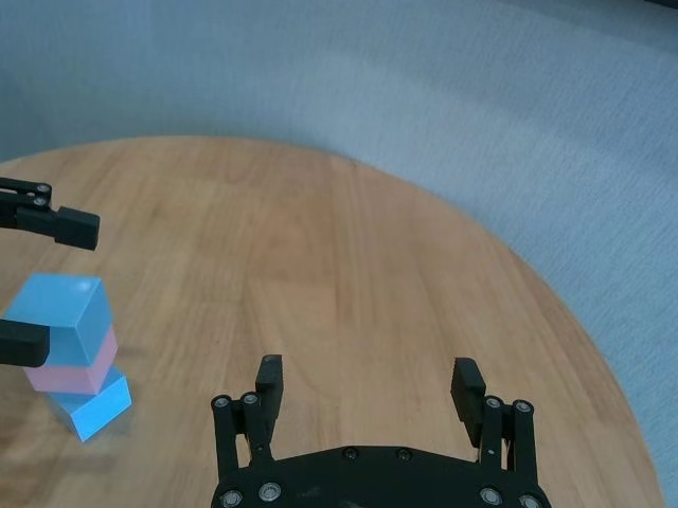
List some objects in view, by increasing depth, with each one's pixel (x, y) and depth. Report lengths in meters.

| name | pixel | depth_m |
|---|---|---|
| blue cube | [76, 310] | 0.181 |
| pink block | [89, 380] | 0.200 |
| blue cube | [86, 415] | 0.214 |

